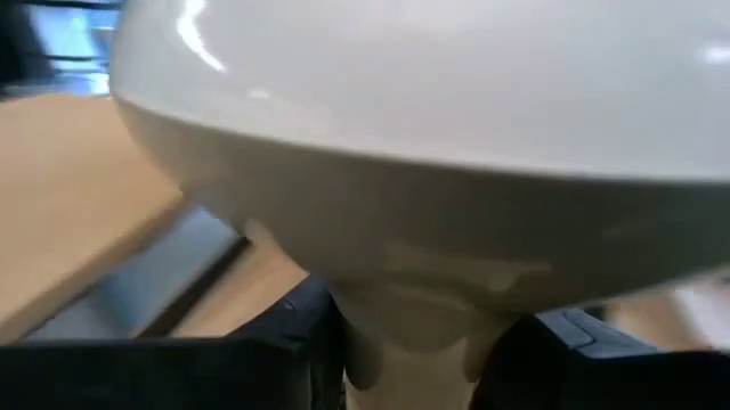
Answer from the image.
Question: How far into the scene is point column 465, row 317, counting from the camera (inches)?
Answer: Roughly 2.6 in from the viewpoint.

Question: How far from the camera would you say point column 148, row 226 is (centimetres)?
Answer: Estimated at 46.0 cm.

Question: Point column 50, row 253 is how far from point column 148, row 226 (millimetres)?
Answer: Somewhere around 98 mm.

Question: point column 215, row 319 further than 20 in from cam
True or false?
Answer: False.

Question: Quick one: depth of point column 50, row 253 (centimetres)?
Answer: 40.2 cm, roughly.

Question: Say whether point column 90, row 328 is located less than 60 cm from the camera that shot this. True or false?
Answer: True.

